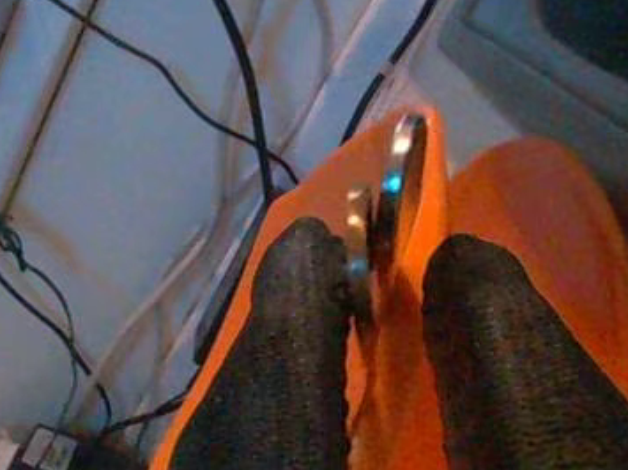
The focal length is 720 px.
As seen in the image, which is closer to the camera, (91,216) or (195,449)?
(195,449)

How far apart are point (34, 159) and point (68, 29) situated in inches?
3.97

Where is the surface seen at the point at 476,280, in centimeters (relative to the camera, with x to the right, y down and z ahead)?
(1.9, 0.5, 8.3)

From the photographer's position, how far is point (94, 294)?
21.81 inches

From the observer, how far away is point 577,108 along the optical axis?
23.7 cm

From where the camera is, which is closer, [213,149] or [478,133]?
[478,133]

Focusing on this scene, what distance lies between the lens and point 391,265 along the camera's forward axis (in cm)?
10.5

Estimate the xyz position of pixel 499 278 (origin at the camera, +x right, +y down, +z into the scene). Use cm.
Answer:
(2.2, 0.5, 8.3)

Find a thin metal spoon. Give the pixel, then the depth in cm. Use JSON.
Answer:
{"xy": [391, 191], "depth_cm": 11.2}

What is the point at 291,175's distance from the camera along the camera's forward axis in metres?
0.496

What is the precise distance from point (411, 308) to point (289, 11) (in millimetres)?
394

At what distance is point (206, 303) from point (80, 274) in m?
0.097

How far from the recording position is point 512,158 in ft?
0.730

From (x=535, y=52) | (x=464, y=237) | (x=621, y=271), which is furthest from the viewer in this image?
(x=535, y=52)

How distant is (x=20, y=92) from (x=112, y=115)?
0.059m

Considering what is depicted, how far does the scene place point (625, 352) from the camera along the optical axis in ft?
0.470

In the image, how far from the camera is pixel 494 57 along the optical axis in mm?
330

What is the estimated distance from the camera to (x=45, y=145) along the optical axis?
498 millimetres
